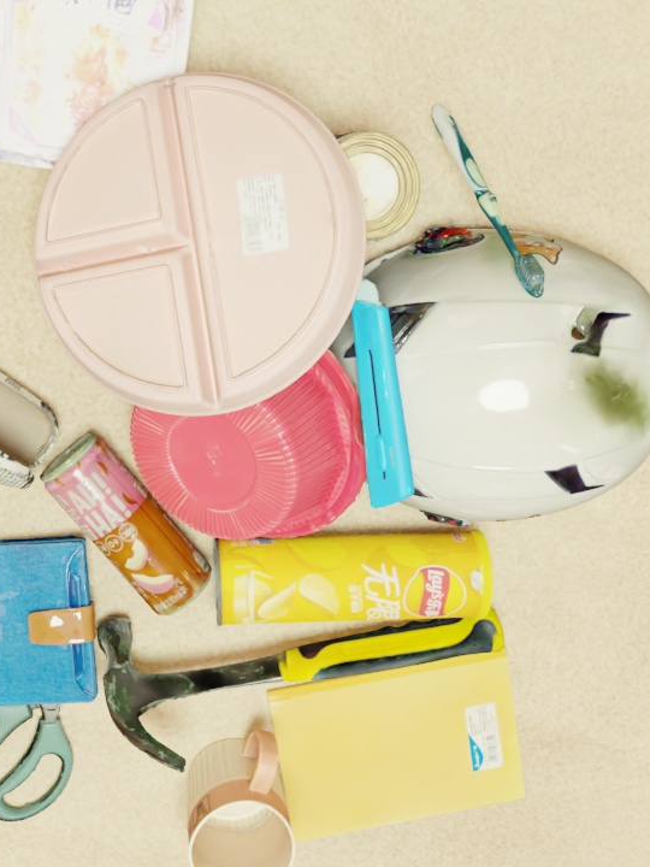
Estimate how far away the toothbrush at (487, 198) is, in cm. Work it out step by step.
Opposite edges: (432, 108), (542, 294)
True size across the line of sight ≈ 15.2 cm
Apparent size = √((542 - 432)² + (294 - 108)²) = 216 px
Focal length ≈ 1100 px
Distance = focal length × true size / apparent size = 1100 × 15.2 / 216 = 77.4 cm
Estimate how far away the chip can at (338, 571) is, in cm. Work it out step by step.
Opposite edges: (216, 580), (491, 574)
True size across the line of sight ≈ 21.7 cm
Apparent size = √((491 - 216)² + (580 - 574)²) = 275 px
Distance = focal length × true size / apparent size = 1100 × 21.7 / 275 = 86.8 cm
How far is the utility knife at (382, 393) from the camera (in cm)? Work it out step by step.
Opposite edges: (363, 281), (392, 503)
True size across the line of sight ≈ 15.2 cm
Apparent size = √((392 - 363)² + (503 - 281)²) = 224 px
Distance = focal length × true size / apparent size = 1100 × 15.2 / 224 = 74.6 cm
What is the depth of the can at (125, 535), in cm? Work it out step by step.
Opposite edges: (61, 451), (192, 598)
True size across the line of sight ≈ 15.2 cm
Apparent size = √((192 - 61)² + (598 - 451)²) = 197 px
Distance = focal length × true size / apparent size = 1100 × 15.2 / 197 = 84.9 cm
